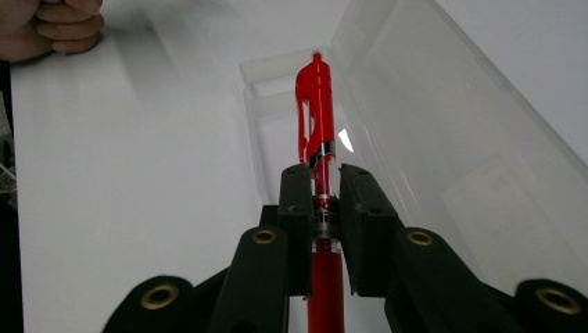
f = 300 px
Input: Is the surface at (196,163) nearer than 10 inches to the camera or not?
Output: Yes
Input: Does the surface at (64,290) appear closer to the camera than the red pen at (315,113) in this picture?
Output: No
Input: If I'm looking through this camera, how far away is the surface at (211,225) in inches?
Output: Approximately 7.1 inches
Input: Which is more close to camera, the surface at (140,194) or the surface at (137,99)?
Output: The surface at (140,194)
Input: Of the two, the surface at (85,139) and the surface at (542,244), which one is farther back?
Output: The surface at (85,139)
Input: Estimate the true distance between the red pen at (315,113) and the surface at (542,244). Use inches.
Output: Approximately 3.4 inches
